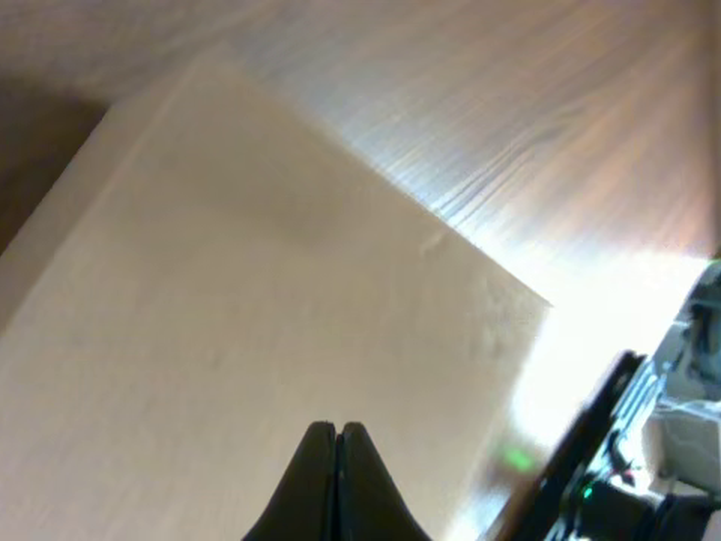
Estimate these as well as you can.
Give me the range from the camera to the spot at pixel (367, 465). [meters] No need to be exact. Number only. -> 0.07
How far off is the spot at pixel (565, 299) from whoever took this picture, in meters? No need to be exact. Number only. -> 0.48
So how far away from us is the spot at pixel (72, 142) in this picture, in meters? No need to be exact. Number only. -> 0.19
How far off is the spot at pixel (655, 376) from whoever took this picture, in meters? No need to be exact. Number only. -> 0.63
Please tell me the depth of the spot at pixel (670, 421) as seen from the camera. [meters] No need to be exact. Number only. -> 2.33
